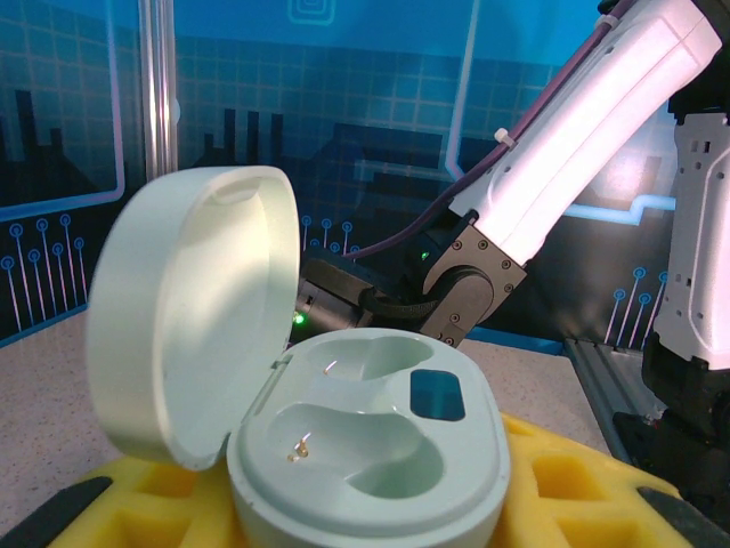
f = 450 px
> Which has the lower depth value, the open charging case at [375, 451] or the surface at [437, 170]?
open charging case at [375, 451]
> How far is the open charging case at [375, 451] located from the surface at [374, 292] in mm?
240
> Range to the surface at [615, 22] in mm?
282
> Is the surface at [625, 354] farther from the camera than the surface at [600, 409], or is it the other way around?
surface at [625, 354]
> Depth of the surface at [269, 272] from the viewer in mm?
92
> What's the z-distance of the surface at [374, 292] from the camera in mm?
303
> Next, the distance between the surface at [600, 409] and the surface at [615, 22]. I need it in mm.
425
